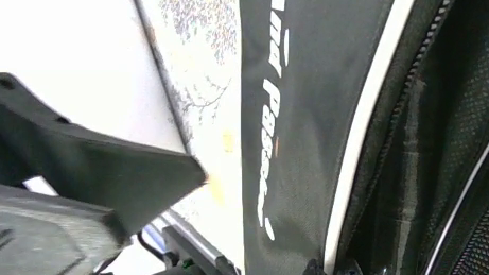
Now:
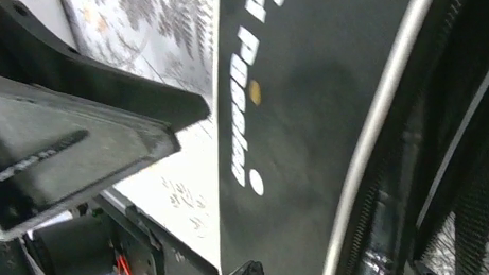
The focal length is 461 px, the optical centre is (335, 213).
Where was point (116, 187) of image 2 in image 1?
[205, 236]
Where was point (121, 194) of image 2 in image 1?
[210, 244]
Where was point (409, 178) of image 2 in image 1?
moved
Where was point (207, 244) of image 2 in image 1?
out of view
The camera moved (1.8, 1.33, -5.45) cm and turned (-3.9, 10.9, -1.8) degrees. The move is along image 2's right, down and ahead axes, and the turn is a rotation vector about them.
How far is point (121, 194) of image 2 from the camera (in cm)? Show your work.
Match in image 1: (210, 244)
Lens distortion: small
Without the rotation = (210, 244) rotated by (3.9, -10.9, 1.8) degrees = (109, 208)
Shift in y = 208 - 194 = 14 px
Pixels from centre = 208 - 213 = -5 px
Depth = (focal length * move down - pixels from centre * move ahead) / shift = (461 * 1.33 - (-5) * (-5.45)) / 14 = (613.13 - 27.25) / 14 = 585.88 / 14 = 41.8 cm
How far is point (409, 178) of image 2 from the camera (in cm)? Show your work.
Match in image 1: it moved, so can't triangulate
Depth by eye ≈ 14.3 cm
